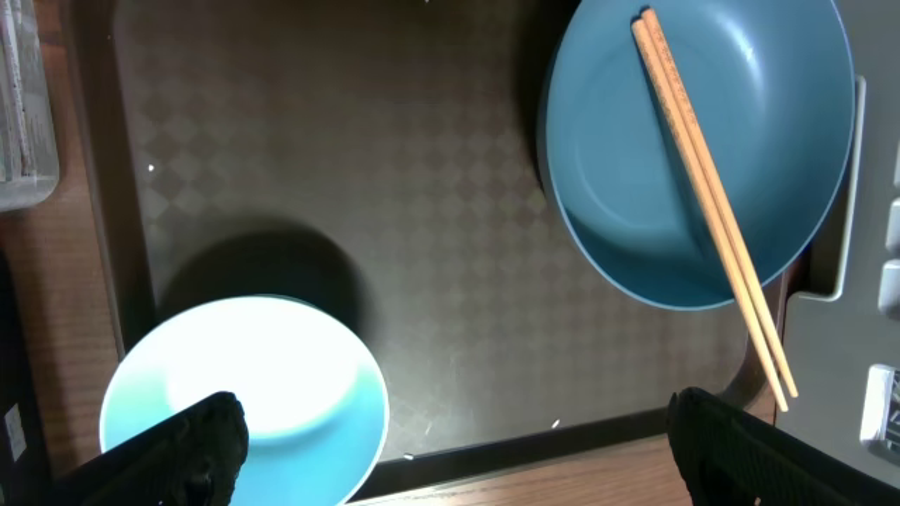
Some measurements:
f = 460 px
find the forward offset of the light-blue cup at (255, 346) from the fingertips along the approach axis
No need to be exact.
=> Around 12 centimeters.
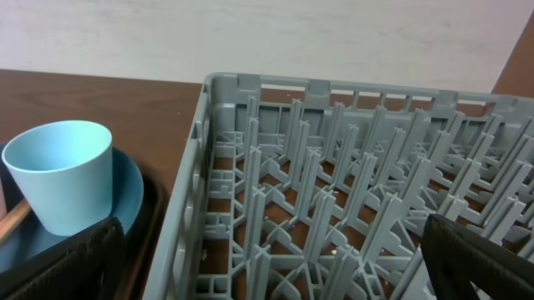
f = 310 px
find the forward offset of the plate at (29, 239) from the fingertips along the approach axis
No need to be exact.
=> Around 13 centimeters.
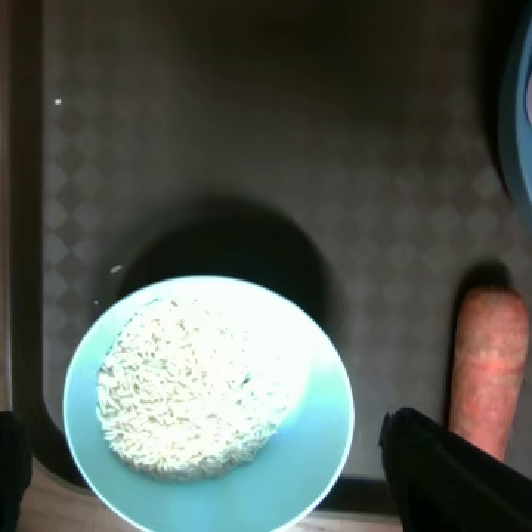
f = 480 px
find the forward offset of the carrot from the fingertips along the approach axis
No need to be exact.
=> Around 10 centimeters.
